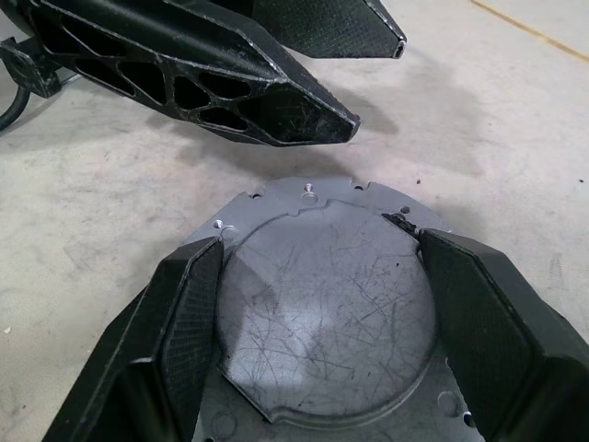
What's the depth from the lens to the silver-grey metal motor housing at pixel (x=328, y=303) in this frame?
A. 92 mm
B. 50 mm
A

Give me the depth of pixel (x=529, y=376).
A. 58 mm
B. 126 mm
A

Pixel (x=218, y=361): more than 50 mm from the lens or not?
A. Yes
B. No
A

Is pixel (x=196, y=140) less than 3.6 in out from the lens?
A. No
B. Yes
A

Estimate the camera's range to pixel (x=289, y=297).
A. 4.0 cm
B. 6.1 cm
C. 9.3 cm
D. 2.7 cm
C

